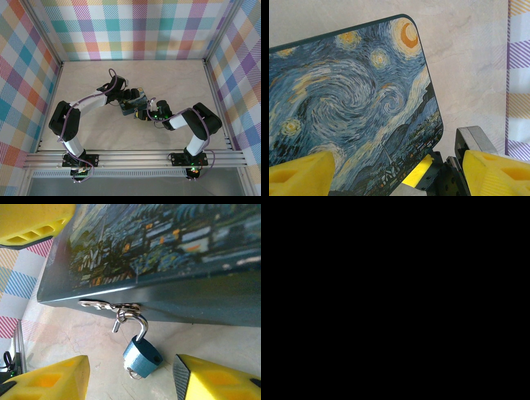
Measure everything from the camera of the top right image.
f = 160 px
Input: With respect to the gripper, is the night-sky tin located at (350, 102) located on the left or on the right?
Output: left
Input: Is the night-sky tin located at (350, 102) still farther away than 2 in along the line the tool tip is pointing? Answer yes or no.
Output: no
